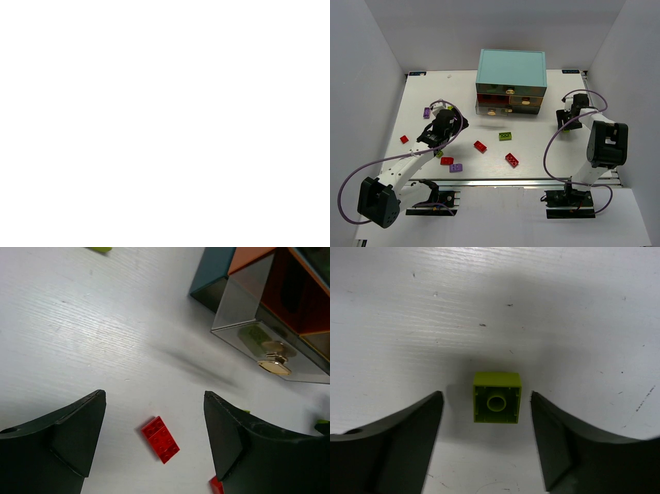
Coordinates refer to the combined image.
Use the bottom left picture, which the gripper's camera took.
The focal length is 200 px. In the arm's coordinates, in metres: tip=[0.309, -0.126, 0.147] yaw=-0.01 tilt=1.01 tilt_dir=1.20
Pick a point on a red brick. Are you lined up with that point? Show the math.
Red brick: at (161, 439)
Going straight down, the gripper lands at: (108, 387)
Gap right in the image ~ 0.069 m
Gap up in the image ~ -0.073 m
Image right, in the arm's axes = (cos(yaw), sin(yaw)) = (cos(-0.01), sin(-0.01)) = (1.000, -0.010)
Image up, in the arm's axes = (-sin(yaw), cos(yaw)) = (0.010, 1.000)
Move = gap right * image right + gap up * image up = 0.069 * (1.000, -0.010) + (-0.073) * (0.010, 1.000) = (0.068, -0.074) m
New position = tip + move = (0.309, -0.126) + (0.068, -0.074) = (0.377, -0.200) m
Distance to move = sqrt(0.068**2 + (-0.074)**2) = 0.100 m
Lined up (within 0.02 m)? 0.100 >= 0.02, so no
